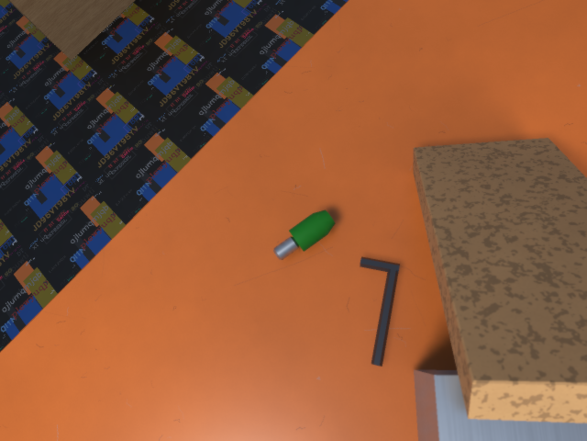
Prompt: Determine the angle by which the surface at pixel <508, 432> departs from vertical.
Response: ~90 deg

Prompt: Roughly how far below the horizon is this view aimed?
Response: ~69 deg

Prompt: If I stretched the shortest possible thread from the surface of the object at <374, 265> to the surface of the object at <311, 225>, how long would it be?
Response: ~0.023 metres

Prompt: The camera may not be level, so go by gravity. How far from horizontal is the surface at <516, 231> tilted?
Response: ~40 deg

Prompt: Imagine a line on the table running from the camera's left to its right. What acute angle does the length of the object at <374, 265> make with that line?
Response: ~76 deg

